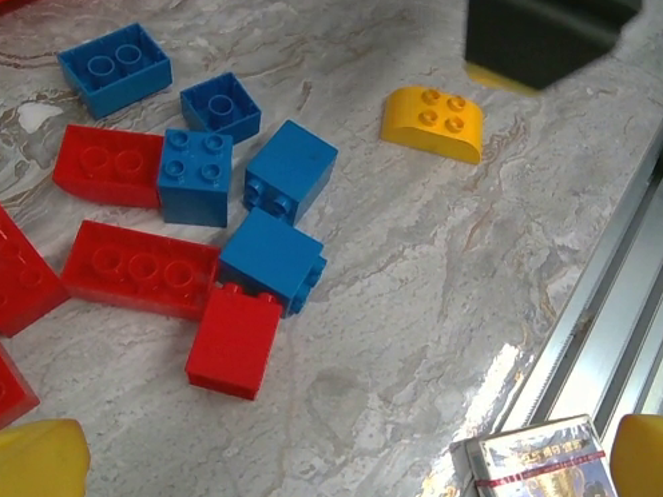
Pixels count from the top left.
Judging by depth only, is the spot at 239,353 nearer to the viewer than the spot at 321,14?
yes
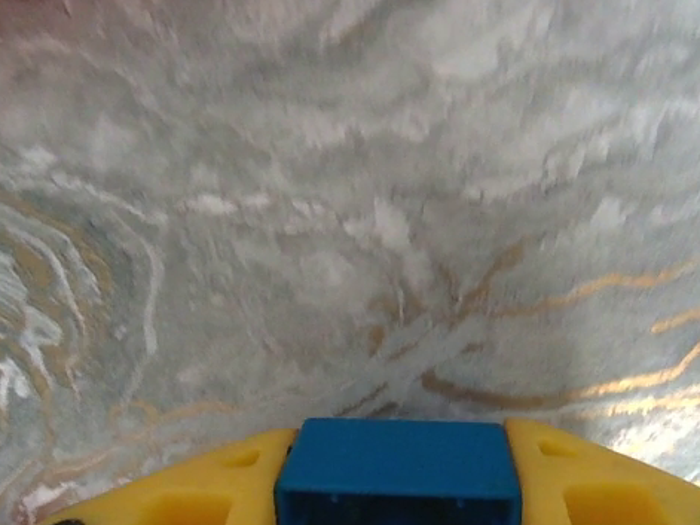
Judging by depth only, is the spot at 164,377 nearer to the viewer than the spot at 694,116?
no
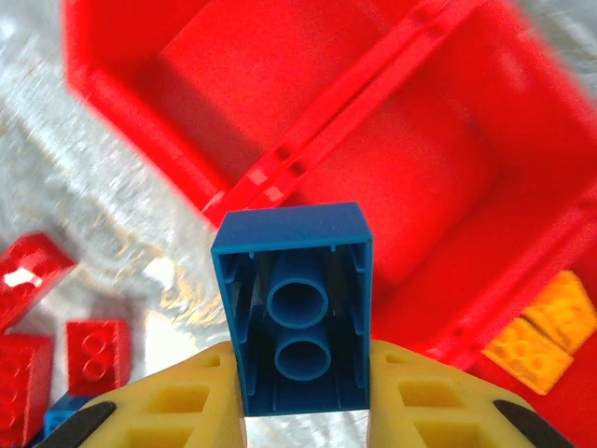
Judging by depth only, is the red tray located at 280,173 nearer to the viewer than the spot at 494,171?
yes
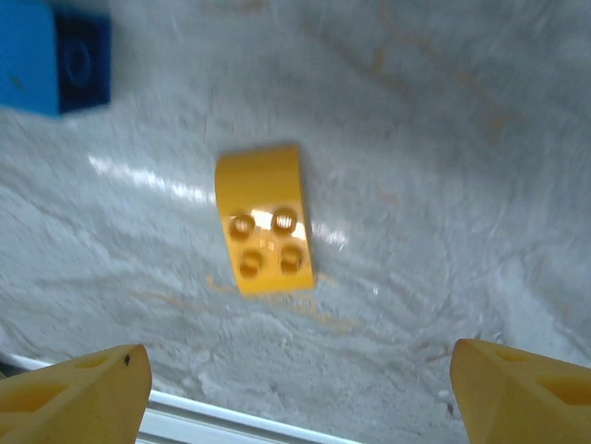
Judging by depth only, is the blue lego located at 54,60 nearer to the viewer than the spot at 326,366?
yes
